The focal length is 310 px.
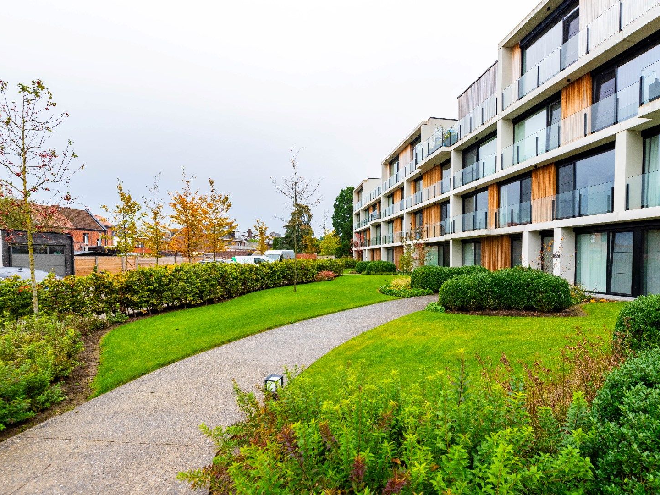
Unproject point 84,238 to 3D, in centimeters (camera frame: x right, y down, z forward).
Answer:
(-3463, -133, 4484)

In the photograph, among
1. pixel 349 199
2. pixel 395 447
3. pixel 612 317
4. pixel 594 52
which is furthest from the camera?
pixel 349 199

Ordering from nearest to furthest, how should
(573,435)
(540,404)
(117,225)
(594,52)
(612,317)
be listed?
(573,435)
(540,404)
(612,317)
(594,52)
(117,225)

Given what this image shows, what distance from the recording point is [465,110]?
20.8m

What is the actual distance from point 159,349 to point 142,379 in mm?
1650

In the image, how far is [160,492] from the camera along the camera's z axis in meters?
2.81

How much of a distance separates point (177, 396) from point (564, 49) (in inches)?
712

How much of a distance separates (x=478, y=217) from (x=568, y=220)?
19.9 ft

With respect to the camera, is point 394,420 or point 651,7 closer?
point 394,420

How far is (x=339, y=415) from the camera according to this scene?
2.08 metres

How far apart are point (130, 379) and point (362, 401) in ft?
17.2

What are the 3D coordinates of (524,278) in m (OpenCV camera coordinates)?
(5.97, 0.95, 9.26)

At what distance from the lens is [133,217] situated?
18.5 m

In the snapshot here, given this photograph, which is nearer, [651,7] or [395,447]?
[395,447]

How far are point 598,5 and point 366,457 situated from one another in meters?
17.3

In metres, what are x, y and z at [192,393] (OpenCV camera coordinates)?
(-2.14, 2.28, 4.90)

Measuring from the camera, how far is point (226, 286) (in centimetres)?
1463

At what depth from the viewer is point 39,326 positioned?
6.76 metres

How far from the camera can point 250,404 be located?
121 inches

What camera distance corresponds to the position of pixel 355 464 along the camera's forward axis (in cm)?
160

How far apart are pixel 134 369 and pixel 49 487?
306 cm

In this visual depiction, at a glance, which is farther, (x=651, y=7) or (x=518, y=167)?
(x=518, y=167)

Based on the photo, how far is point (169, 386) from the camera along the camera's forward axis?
520cm
